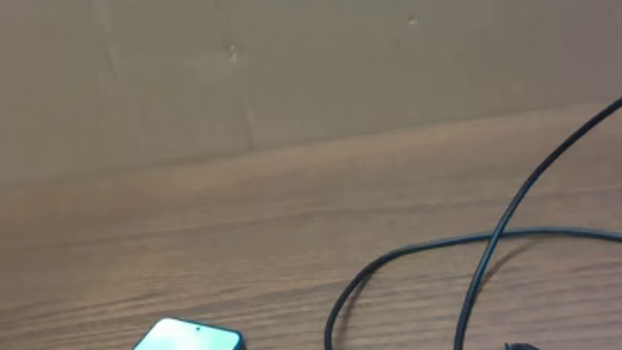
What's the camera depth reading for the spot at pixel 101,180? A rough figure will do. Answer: 27 inches
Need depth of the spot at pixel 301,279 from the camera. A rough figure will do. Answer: 17 inches
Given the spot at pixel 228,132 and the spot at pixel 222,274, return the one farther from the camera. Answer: the spot at pixel 228,132
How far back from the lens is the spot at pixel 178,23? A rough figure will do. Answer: 24 inches
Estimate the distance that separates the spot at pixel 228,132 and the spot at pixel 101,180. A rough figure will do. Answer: 7 inches
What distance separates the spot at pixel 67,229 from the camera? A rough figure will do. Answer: 22 inches
